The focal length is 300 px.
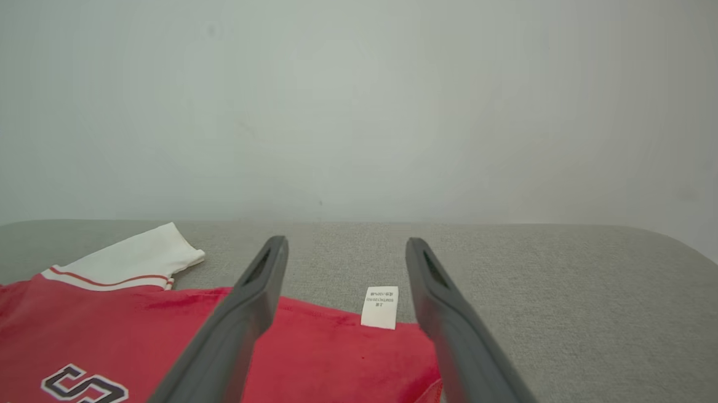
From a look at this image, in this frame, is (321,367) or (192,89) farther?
(192,89)

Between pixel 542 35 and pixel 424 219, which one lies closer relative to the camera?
pixel 542 35

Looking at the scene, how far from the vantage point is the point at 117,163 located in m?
0.660

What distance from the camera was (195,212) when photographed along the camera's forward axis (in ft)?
2.336

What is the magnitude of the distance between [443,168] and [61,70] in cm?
78.0

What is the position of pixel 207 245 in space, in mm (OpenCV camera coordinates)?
(-179, 52, 352)

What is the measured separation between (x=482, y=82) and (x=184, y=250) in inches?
19.91

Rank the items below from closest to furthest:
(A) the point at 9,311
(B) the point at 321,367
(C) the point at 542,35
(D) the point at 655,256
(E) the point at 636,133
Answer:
1. (B) the point at 321,367
2. (A) the point at 9,311
3. (D) the point at 655,256
4. (C) the point at 542,35
5. (E) the point at 636,133

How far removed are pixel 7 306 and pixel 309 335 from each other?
0.278 metres

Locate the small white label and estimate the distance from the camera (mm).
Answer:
(379, 308), 245 mm

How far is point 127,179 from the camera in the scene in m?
0.680

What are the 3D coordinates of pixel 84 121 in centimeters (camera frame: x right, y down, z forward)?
(-58.5, -17.1, 61.3)

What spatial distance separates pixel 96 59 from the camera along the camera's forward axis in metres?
0.546

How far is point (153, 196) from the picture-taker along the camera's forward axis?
0.697 metres

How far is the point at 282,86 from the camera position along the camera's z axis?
0.544 m

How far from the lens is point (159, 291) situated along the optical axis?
265mm

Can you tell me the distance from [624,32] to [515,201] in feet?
1.054

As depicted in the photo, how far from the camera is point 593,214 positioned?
24.52 inches
